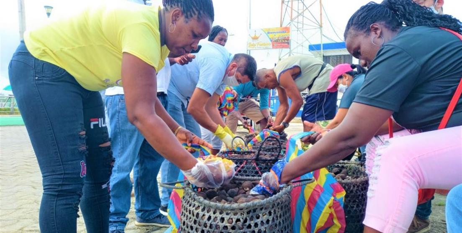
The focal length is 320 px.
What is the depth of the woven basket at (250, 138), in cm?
423.8
